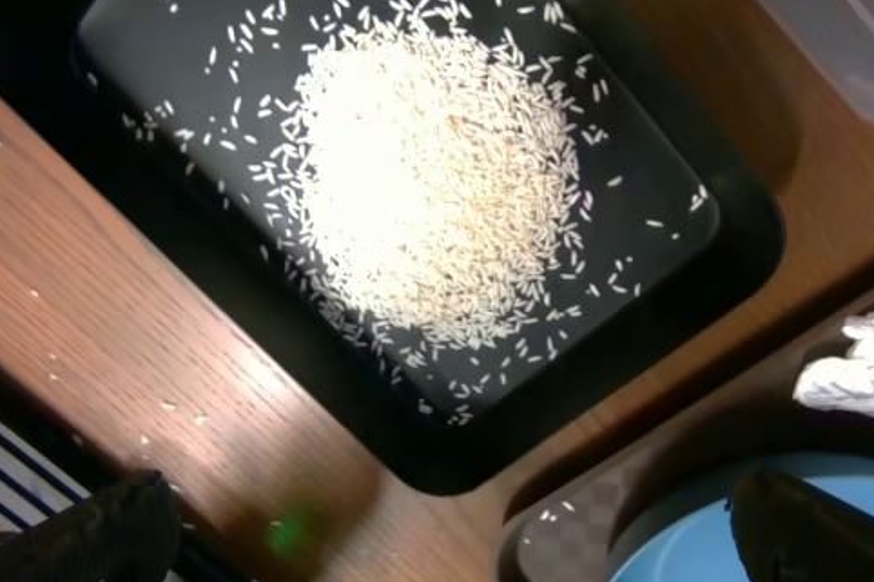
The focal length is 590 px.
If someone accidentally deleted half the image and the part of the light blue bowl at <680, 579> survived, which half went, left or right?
Left.
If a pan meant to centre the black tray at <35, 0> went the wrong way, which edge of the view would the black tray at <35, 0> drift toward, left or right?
Left.
